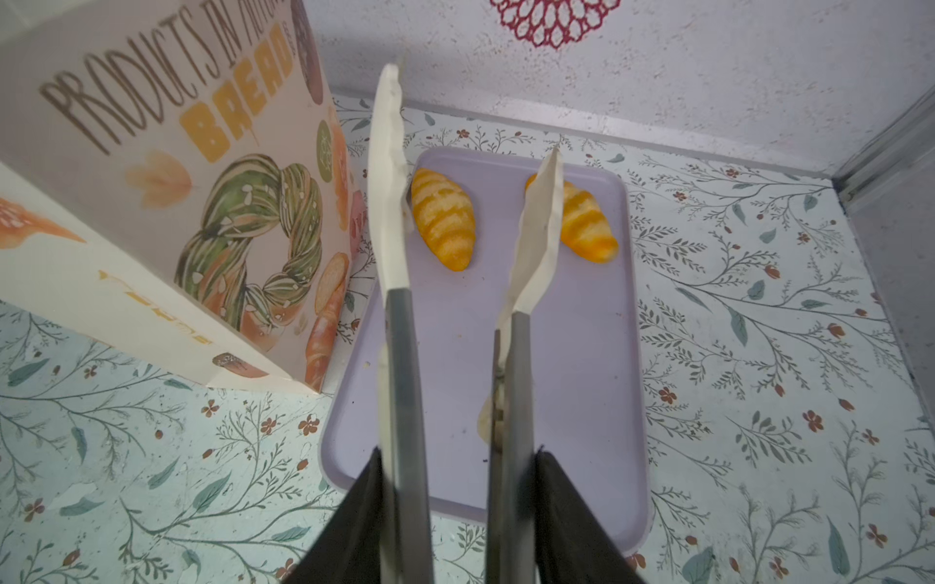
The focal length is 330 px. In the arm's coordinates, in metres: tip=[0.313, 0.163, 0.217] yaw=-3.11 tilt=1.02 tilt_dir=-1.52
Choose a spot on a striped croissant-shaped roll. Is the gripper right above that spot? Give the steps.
Striped croissant-shaped roll: at (443, 209)
Where the gripper would land: (467, 490)
Offset right in the picture ≈ -0.022 m
Offset up in the picture ≈ 0.238 m
Picture right, in the arm's axes = (cos(yaw), sin(yaw)) = (cos(-3.11), sin(-3.11)) = (-1.000, -0.032)
Picture up, in the arm's axes = (-sin(yaw), cos(yaw)) = (0.032, -1.000)
Move = offset right * picture right + offset up * picture up = -0.022 * (-1.000, -0.032) + 0.238 * (0.032, -1.000) = (0.030, -0.237) m
Target = tip + move = (0.313, 0.163) + (0.030, -0.237) = (0.343, -0.074) m
Distance to move = sqrt(0.030^2 + (-0.237)^2) = 0.239 m
Lined up (within 0.02 m)? 0.239 >= 0.02, so no
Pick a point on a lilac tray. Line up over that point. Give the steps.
Lilac tray: at (586, 341)
Where the gripper would land: (467, 490)
Offset right in the picture ≈ 0.119 m
Offset up in the picture ≈ 0.117 m
Picture right, in the arm's axes = (cos(yaw), sin(yaw)) = (cos(-3.11), sin(-3.11)) = (-1.000, -0.032)
Picture up, in the arm's axes = (-sin(yaw), cos(yaw)) = (0.032, -1.000)
Move = offset right * picture right + offset up * picture up = 0.119 * (-1.000, -0.032) + 0.117 * (0.032, -1.000) = (-0.115, -0.121) m
Target = tip + move = (0.313, 0.163) + (-0.115, -0.121) = (0.198, 0.042) m
Distance to move = sqrt((-0.115)^2 + (-0.121)^2) = 0.167 m
Lined up before the move (within 0.02 m)? 0.167 >= 0.02, so no
